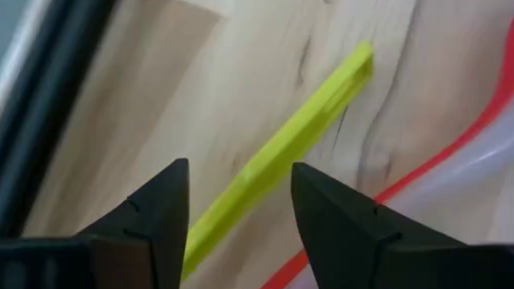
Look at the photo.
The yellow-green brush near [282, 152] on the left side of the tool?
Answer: nope
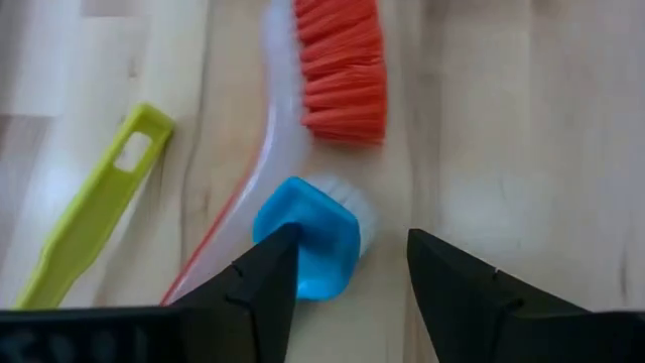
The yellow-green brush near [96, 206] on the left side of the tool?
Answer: yep
